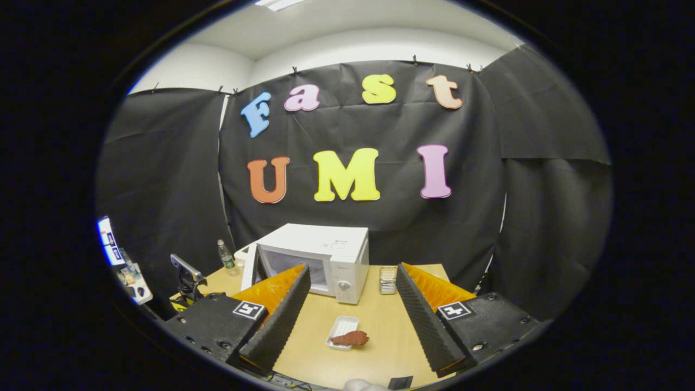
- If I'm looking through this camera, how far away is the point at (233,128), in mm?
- around 972 millimetres
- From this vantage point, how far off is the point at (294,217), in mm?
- around 956 millimetres
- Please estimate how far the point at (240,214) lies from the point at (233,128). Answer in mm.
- around 728 millimetres
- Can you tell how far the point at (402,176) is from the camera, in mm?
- around 837 millimetres
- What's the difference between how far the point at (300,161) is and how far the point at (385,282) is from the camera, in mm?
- around 347 millimetres
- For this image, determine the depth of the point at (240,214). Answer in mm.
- around 1061 millimetres
